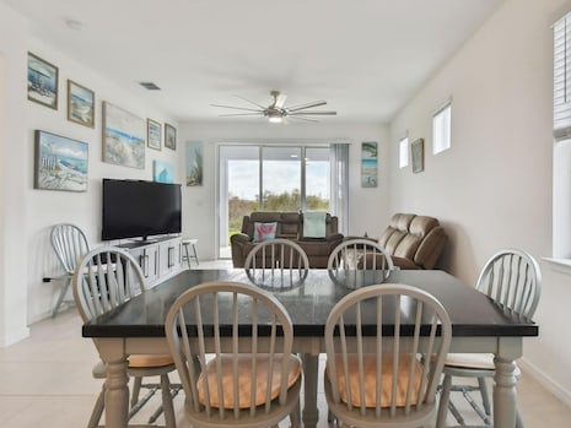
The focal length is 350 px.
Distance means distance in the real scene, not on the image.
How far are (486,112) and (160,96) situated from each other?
14.9ft

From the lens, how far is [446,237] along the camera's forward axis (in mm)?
3645

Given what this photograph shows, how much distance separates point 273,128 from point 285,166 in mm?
789

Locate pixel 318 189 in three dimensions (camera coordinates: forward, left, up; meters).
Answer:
(7.16, -0.71, 0.51)

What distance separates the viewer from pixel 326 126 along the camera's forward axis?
6956 millimetres

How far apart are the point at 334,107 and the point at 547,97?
3.97 meters

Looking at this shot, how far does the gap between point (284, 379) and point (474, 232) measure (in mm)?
2605

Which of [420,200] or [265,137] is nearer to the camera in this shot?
[420,200]

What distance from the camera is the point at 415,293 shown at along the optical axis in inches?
42.9

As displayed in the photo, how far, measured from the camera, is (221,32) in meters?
3.27

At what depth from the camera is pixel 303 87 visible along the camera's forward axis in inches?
189

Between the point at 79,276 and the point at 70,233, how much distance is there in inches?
111

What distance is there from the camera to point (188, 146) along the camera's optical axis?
23.6 ft

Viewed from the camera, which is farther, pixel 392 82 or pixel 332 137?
pixel 332 137

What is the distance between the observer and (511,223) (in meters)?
2.47

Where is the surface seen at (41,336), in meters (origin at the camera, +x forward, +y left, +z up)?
(3.39, 2.10, -1.06)

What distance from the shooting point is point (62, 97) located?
404cm

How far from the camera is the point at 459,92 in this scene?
3394 mm

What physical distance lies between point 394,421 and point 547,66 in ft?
7.34

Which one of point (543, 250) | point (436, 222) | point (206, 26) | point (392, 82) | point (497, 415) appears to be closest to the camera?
point (497, 415)

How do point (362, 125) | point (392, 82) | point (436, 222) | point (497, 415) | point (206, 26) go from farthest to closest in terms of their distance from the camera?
point (362, 125)
point (392, 82)
point (436, 222)
point (206, 26)
point (497, 415)

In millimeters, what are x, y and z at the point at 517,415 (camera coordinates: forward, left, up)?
(1430, -995, -862)
